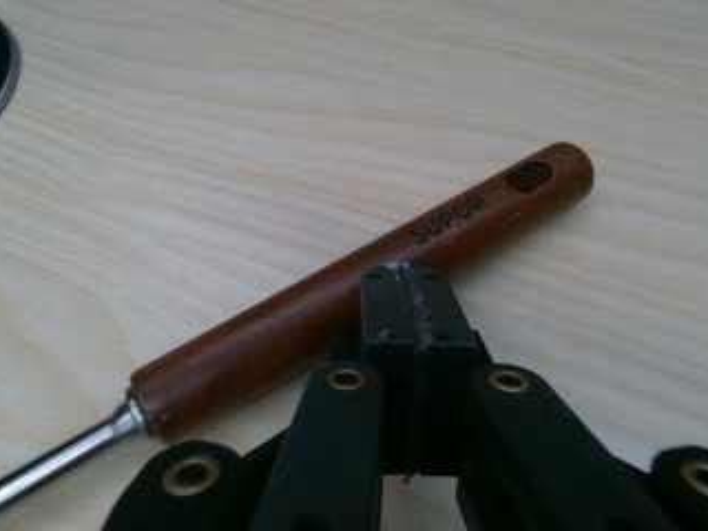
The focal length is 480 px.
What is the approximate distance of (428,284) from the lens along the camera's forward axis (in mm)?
87

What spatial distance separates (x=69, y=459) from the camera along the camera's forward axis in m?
0.10

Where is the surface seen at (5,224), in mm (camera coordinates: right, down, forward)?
(-101, -12, 138)

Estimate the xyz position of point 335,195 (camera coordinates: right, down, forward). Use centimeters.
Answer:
(-0.6, -2.0, 14.1)

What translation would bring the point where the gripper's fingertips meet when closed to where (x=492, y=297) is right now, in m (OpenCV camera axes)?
(0.027, 0.002, 0.009)

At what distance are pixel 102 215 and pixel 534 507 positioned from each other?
0.13m

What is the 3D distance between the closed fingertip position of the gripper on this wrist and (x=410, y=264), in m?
0.02

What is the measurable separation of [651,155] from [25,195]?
0.19 m

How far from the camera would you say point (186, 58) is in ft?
0.59

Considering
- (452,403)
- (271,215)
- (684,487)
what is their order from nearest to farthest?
(684,487), (452,403), (271,215)

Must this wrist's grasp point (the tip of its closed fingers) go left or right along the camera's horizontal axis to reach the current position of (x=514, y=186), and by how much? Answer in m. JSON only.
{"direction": "right", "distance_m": 0.032}

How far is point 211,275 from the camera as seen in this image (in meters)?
0.13

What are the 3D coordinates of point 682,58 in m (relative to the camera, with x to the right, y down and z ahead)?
(0.118, -0.074, 0.171)

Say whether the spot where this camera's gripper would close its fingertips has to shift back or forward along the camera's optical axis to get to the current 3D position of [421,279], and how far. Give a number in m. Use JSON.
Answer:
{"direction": "back", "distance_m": 0.024}

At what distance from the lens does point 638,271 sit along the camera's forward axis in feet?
0.41

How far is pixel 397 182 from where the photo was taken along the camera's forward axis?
5.63 inches

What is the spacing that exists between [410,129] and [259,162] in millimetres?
49

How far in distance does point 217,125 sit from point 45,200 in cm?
5.7

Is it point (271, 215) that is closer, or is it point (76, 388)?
point (76, 388)

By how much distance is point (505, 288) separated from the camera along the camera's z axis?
0.12 meters

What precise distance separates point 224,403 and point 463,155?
0.10 metres

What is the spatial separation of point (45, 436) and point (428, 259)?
0.09 metres

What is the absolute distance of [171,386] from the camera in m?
0.10

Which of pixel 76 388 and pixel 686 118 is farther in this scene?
pixel 686 118

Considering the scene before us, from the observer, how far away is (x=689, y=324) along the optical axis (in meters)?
0.12

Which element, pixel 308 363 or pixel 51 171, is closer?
pixel 308 363

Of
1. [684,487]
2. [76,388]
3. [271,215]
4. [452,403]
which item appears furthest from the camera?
[271,215]
